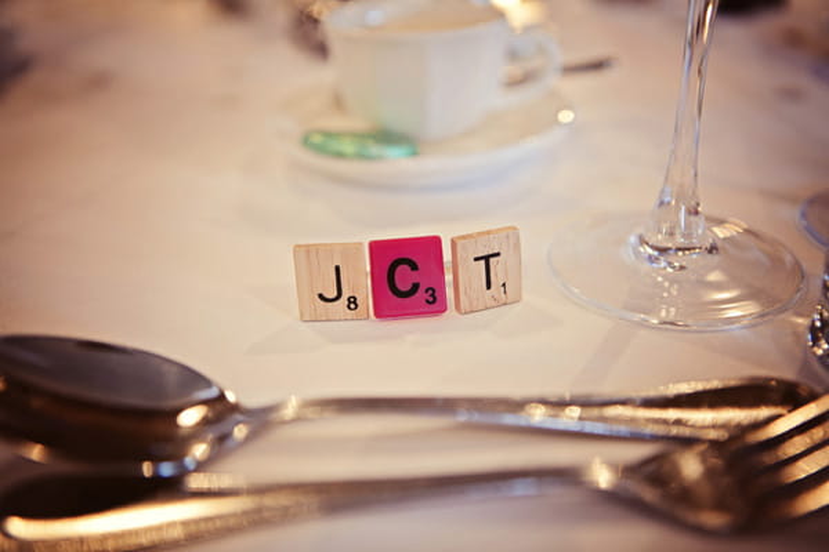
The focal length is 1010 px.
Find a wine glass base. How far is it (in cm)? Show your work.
Location: (670, 286)
Endpoints: (549, 261), (803, 286)
Size in pixels = √((803 - 549)² + (286 - 261)²) = 255 px
True size ≈ 6.7 cm
Depth = focal length · true size / size in pixels = 1010 · 6.7 / 255 = 26.5 cm
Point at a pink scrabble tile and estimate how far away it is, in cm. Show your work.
Location: (408, 276)
Endpoints: (405, 238), (409, 315)
Size in pixels = √((409 - 405)² + (315 - 238)²) = 77 px
True size ≈ 2.0 cm
Depth = focal length · true size / size in pixels = 1010 · 2.0 / 77 = 26.2 cm
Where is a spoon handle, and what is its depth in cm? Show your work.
Location: (586, 411)
Endpoints: (254, 411), (814, 395)
Size in pixels = √((814 - 254)² + (411 - 395)²) = 560 px
True size ≈ 12.0 cm
Depth = focal length · true size / size in pixels = 1010 · 12.0 / 560 = 21.6 cm
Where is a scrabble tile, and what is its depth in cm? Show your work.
Location: (487, 269)
Endpoints: (471, 311), (502, 228)
Size in pixels = √((502 - 471)² + (311 - 228)²) = 89 px
True size ≈ 2.2 cm
Depth = focal length · true size / size in pixels = 1010 · 2.2 / 89 = 25.0 cm
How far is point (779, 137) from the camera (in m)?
0.36
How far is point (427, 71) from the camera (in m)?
0.32
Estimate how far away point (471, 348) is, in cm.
24.7
